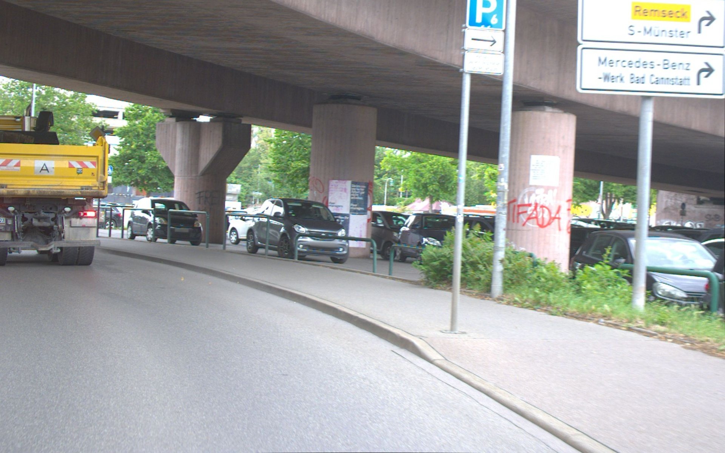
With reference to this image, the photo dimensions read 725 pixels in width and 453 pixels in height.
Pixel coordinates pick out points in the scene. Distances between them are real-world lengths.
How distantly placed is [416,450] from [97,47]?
120ft

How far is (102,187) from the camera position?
26.3 m

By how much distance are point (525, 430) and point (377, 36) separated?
2052cm

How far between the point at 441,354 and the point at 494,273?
8032mm

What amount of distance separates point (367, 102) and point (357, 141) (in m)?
1.28

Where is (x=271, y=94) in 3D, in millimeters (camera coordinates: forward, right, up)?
(49322, -3383, 4809)

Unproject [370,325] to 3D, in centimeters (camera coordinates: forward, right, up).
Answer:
(1545, 12, -122)

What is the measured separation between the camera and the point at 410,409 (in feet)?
31.3

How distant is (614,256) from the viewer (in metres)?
17.5

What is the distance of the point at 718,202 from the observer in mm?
73751

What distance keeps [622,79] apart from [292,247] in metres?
16.8

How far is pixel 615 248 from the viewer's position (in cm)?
1756

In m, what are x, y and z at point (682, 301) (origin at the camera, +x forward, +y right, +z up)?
(17.34, 4.33, -1.06)

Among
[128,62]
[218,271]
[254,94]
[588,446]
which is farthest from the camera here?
[254,94]

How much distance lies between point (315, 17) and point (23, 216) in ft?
23.8

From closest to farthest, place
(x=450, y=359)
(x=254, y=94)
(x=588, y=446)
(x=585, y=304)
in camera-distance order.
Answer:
(x=588, y=446) < (x=450, y=359) < (x=585, y=304) < (x=254, y=94)

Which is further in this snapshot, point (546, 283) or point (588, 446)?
point (546, 283)

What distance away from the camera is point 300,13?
2655 centimetres

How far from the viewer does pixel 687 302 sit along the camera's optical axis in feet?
52.3

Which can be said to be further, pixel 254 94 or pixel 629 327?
pixel 254 94

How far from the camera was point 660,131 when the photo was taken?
4220cm

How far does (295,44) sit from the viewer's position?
31.1 metres

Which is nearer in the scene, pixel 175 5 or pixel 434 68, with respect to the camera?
pixel 175 5
